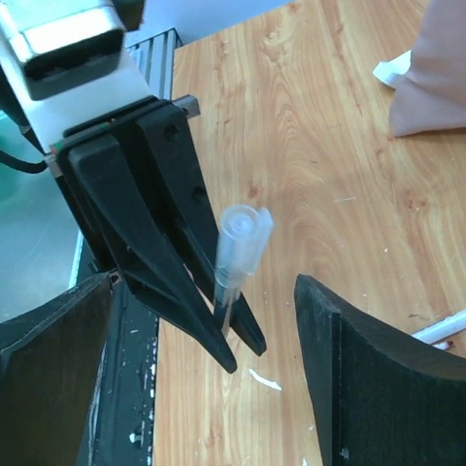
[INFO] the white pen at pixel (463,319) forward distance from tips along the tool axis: 7 centimetres.
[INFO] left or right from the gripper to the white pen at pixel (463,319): Right.
